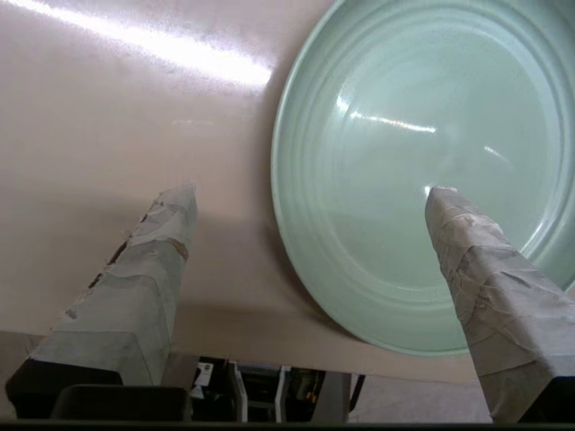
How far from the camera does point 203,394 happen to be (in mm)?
944

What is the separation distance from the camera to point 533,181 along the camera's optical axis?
23.0 cm

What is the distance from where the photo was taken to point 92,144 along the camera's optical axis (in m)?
0.168

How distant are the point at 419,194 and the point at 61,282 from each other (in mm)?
183

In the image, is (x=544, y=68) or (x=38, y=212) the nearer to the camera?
(x=38, y=212)

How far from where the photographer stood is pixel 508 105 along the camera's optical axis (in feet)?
0.717

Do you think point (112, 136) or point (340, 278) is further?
point (340, 278)

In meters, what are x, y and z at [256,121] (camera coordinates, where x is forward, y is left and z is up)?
(0.184, 0.015, 0.044)

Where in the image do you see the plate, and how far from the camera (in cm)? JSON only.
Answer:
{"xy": [447, 120], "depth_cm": 20.9}

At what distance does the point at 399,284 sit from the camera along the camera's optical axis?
0.217 metres

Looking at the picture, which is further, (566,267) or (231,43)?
(566,267)

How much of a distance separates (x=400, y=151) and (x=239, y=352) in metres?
0.135

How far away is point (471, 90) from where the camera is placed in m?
0.211

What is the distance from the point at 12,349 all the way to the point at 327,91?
3.884 feet

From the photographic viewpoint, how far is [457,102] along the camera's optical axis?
20.9 cm

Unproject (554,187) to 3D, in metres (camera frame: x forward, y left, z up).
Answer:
(0.228, -0.156, 0.016)

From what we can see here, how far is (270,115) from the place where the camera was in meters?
0.185

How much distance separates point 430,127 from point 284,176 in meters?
0.088
